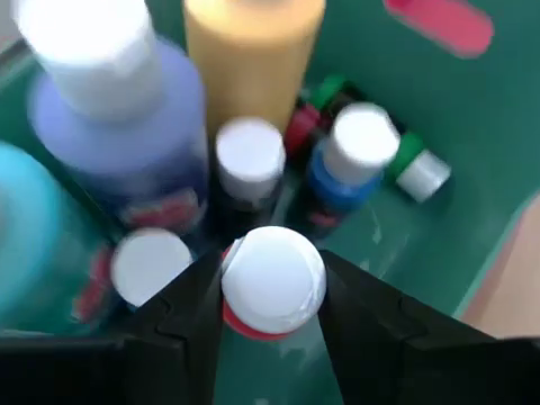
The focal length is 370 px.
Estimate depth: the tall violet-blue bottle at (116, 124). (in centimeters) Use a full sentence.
The tall violet-blue bottle at (116, 124) sits 9.3 centimeters from the camera.
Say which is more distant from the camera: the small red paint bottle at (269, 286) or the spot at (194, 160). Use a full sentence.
Of the small red paint bottle at (269, 286) and the spot at (194, 160), the more remote from the camera is the spot at (194, 160).
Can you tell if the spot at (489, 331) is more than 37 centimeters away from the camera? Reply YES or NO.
NO.
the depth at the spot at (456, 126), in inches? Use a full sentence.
The range from the camera to the spot at (456, 126) is 8.8 inches.
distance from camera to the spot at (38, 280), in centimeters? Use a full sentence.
The camera sees the spot at (38, 280) at a depth of 8.6 centimeters.
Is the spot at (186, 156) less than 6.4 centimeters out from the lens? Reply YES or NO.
NO.
